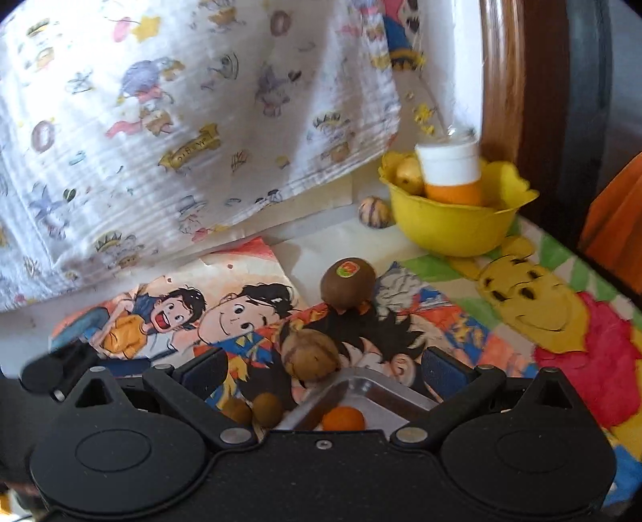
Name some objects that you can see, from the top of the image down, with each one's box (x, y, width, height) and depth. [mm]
white and orange container: [415, 140, 69, 66]; 317 mm
yellow bowl: [379, 152, 160, 105]; 329 mm
yellow fruit: [394, 157, 30, 39]; 383 mm
striped beige fruit: [358, 196, 34, 32]; 434 mm
brown kiwi: [320, 257, 56, 53]; 305 mm
orange cloth: [103, 314, 44, 45]; 316 mm
small brown fruit: [281, 329, 60, 53]; 246 mm
metal tray: [275, 368, 162, 70]; 234 mm
small brown fruit: [252, 392, 32, 37]; 225 mm
small brown fruit: [221, 398, 31, 28]; 223 mm
orange fruit: [321, 406, 45, 25]; 209 mm

